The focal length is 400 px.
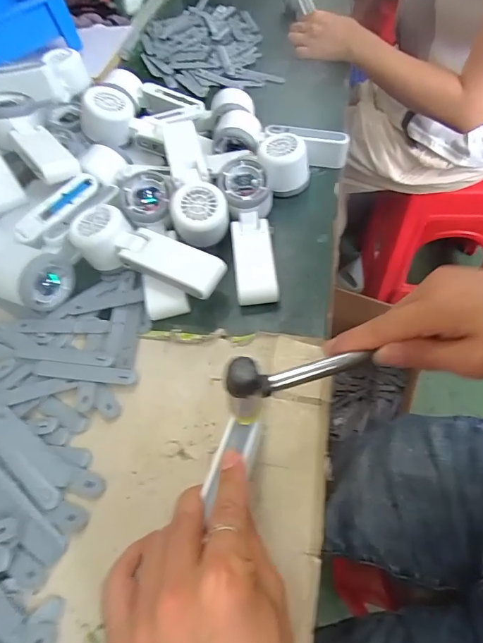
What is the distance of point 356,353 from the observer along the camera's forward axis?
0.286 m

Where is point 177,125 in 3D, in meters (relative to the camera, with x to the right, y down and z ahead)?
(-0.073, -0.231, 0.465)

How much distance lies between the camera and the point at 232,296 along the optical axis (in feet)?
1.380

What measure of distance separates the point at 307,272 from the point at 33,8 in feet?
2.013

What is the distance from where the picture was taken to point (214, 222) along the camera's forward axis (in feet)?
1.340

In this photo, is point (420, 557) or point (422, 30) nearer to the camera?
point (420, 557)

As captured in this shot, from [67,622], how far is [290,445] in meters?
0.189

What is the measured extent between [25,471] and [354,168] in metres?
0.720

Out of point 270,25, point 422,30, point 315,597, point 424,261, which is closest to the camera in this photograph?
point 315,597

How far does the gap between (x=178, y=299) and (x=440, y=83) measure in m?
0.486

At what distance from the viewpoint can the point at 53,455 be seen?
1.131 feet

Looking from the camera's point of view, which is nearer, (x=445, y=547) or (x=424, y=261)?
(x=445, y=547)

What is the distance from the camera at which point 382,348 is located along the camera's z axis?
278 millimetres

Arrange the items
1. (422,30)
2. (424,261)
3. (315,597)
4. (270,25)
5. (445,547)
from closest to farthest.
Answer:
(315,597) → (445,547) → (422,30) → (270,25) → (424,261)

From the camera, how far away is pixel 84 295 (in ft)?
1.408

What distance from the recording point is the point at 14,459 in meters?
0.343

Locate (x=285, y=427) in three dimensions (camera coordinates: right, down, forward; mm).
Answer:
(39, 88, 338)

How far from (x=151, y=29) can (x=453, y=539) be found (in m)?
0.920

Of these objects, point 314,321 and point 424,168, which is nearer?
point 314,321

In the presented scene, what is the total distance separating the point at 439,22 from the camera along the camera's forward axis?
53.8 centimetres

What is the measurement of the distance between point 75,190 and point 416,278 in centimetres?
110.8

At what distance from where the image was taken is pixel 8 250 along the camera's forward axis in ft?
1.387

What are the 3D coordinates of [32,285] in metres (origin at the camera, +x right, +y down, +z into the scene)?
(-0.200, -0.037, 0.407)
